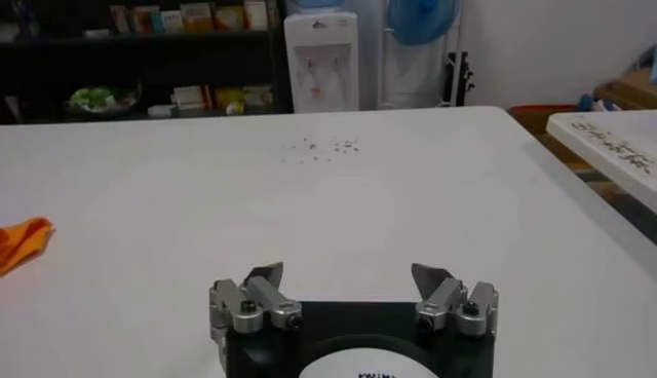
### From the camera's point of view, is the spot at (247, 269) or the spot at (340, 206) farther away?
spot at (340, 206)

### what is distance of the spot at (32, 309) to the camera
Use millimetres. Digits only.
284

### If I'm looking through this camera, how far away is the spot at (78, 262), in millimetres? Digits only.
332

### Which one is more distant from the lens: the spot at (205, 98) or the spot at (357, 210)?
spot at (205, 98)

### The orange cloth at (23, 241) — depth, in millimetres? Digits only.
352

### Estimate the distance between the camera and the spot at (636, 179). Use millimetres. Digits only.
315

